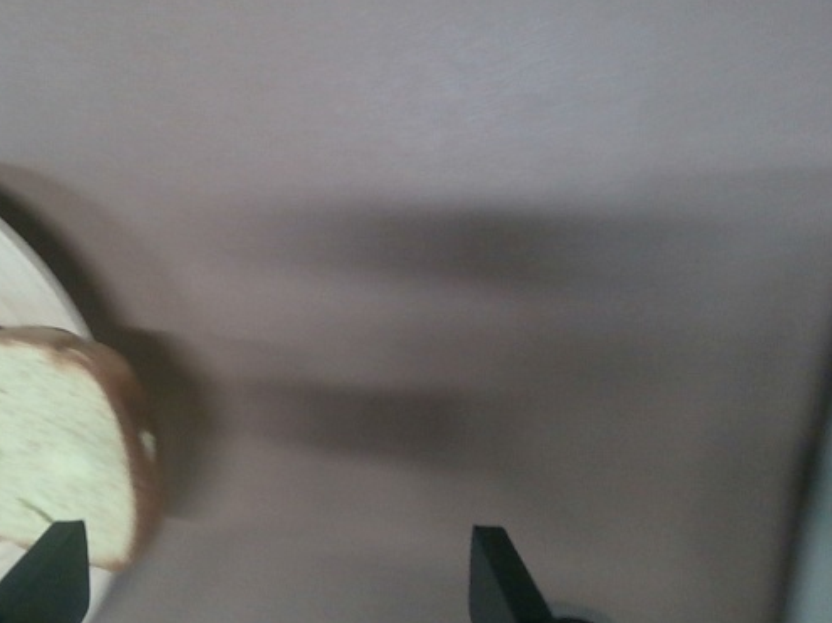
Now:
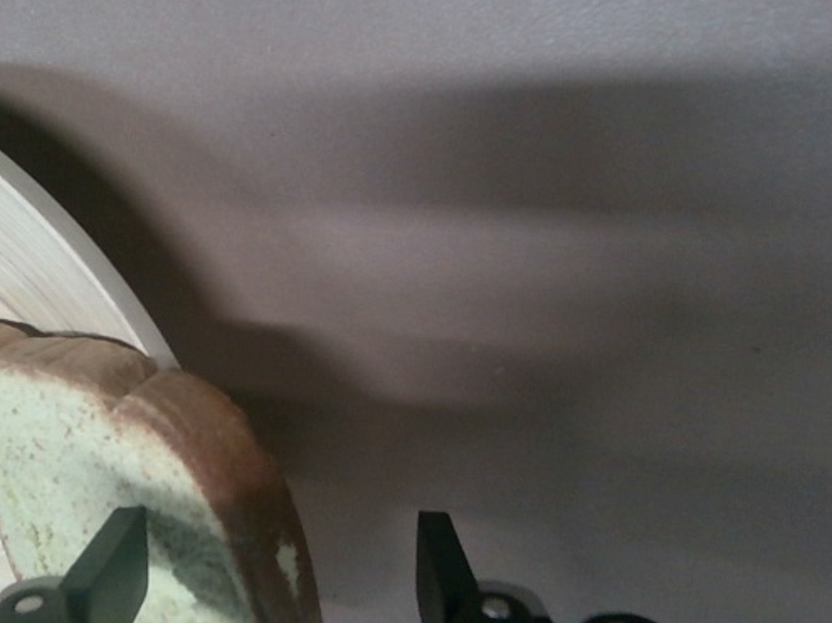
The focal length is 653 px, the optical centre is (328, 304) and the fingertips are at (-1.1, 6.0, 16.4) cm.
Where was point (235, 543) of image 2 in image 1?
[121, 426]
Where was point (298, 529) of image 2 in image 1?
[156, 427]
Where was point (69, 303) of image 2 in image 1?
[27, 306]
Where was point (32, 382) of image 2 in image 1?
[5, 348]
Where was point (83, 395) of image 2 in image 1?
[41, 352]
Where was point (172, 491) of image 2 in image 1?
[89, 401]
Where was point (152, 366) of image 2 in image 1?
[81, 340]
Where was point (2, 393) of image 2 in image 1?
out of view
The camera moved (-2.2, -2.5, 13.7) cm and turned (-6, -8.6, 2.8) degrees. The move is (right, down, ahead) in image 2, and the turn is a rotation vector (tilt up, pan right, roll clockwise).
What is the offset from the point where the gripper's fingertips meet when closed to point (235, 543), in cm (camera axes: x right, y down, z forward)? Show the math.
In image 1: (121, 426)
Lens distortion: small
With the camera's turn undone = (121, 426) rotated by (6, 8.6, -2.8) degrees = (231, 360)
Parallax in y = 360 - 543 = -183 px
Pixels from centre = 360 - 304 = 56 px
Depth = (focal length * move down - pixels from centre * move ahead) / parallax = (653 * (-2.5) - 56 * 13.7) / (-183) = (-1632.5 - 767.2) / (-183) = -2399.7 / (-183) = 13.1 cm
Right of the camera = (x - centre x) * depth / focal length = (235 - 328) * 13.1 / 653 = -1.9 cm
Down from the camera = (y - centre y) * depth / focal length = (543 - 304) * 13.1 / 653 = 4.8 cm
From the fingertips = (right, down, depth) - fingertips = (-1.9, 4.8, 13.1) - (-1.1, 6.0, 16.4) = (-0.8, -1.2, -3.3) cm
Would the fingertips close on that exact spot? maybe
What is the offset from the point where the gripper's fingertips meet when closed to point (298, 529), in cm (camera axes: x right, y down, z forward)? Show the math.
In image 1: (156, 427)
Lens distortion: small
With the camera's turn undone = (156, 427) rotated by (6, 8.6, -2.8) degrees = (264, 360)
Parallax in y = 360 - 529 = -169 px
Pixels from centre = 360 - 304 = 56 px
Depth = (focal length * move down - pixels from centre * move ahead) / parallax = (653 * (-2.5) - 56 * 13.7) / (-169) = (-1632.5 - 767.2) / (-169) = -2399.7 / (-169) = 14.2 cm
Right of the camera = (x - centre x) * depth / focal length = (298 - 328) * 14.2 / 653 = -0.7 cm
Down from the camera = (y - centre y) * depth / focal length = (529 - 304) * 14.2 / 653 = 4.9 cm
From the fingertips = (right, down, depth) - fingertips = (-0.7, 4.9, 14.2) - (-1.1, 6.0, 16.4) = (0.4, -1.1, -2.2) cm
Would the fingertips close on that exact spot? maybe
